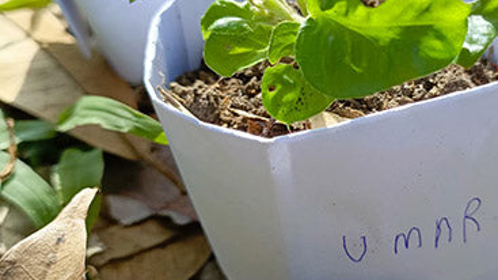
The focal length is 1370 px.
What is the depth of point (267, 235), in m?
0.28
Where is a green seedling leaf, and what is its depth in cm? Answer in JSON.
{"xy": [381, 29], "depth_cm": 26.1}
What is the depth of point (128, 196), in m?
0.34
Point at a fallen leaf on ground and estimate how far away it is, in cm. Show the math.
Location: (145, 261)
Edge pixels: (91, 275), (208, 245)
Size in pixels = √((208 − 91)² + (275 − 245)²) = 121 px
True size ≈ 2.8 cm
Distance from the camera = focal length × true size / size in pixels = 1370 × 2.8 / 121 = 31.7 cm
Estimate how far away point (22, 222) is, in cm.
31.9
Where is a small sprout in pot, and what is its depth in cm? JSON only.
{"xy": [337, 23], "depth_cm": 26.1}
